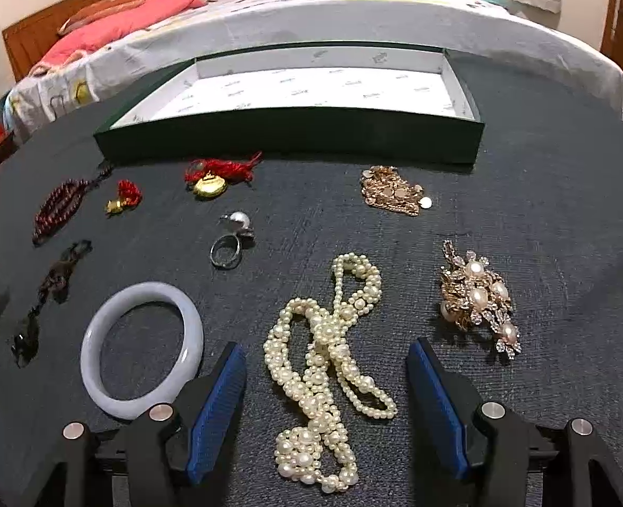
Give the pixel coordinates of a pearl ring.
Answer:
[232,243]

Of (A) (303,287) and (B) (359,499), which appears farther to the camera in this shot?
(A) (303,287)

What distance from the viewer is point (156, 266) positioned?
168mm

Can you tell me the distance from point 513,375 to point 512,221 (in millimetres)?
95

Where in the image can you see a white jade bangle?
[141, 349]

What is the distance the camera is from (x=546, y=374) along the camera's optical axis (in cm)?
10.4

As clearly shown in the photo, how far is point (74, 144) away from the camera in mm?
333

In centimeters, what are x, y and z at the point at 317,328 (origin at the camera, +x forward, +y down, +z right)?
(12.3, 2.9, 0.2)

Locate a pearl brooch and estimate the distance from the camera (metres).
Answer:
(478, 301), 0.113 metres

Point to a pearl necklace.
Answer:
(320, 370)

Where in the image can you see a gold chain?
(392, 191)

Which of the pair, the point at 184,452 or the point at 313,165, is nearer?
the point at 184,452

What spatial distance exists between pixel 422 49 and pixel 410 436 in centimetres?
38.0

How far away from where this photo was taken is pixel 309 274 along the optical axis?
0.153 meters

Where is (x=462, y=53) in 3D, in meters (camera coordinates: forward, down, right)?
(0.436, -0.350, 0.254)

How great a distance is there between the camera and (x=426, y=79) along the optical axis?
0.309 meters

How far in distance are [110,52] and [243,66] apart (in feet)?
2.035

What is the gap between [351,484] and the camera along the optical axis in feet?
0.284

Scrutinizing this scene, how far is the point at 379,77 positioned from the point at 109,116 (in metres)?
0.372

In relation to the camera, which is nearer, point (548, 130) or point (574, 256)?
point (574, 256)

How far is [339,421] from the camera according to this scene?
0.340 ft

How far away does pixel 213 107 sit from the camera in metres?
0.306
